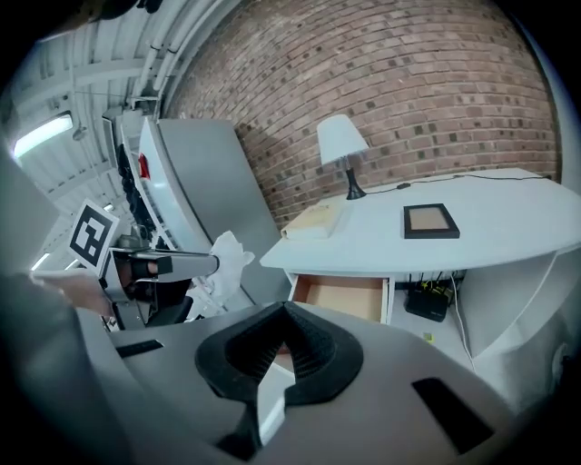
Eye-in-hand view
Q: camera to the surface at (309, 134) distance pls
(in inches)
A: about 26.2 inches
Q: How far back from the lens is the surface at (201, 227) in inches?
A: about 23.1 inches
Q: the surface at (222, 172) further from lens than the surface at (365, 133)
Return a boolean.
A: true
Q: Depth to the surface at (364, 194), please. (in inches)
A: about 22.6 inches
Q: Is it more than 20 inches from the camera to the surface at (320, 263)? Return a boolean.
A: false
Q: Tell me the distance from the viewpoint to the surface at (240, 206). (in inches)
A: about 31.0 inches
